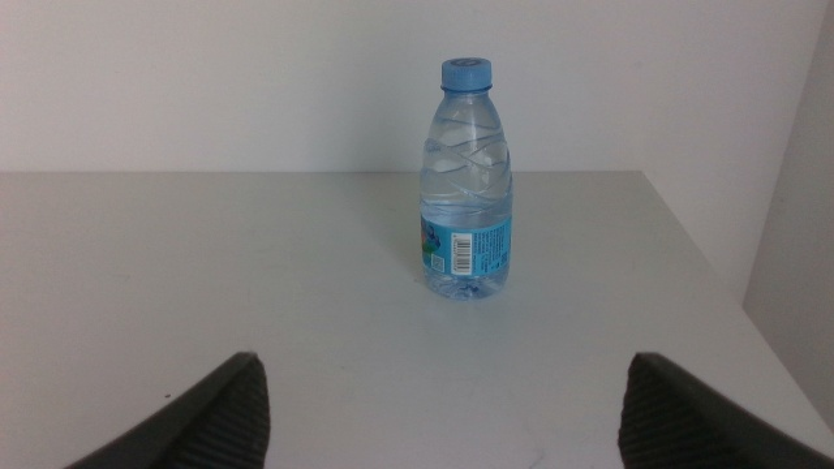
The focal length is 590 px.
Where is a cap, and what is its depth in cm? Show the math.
Pixel: (467, 72)
Opposite edges: (442, 74), (491, 74)
Size in the image = 491 − 442 = 49 px
Real size ≈ 3.0 cm
Distance = focal length × real size / size in the image = 590 × 3.0 / 49 = 36.1 cm
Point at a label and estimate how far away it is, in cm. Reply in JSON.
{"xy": [465, 244], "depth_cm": 38.3}
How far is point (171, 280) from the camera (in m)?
0.458
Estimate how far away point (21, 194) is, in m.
0.615
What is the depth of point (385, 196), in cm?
59.2
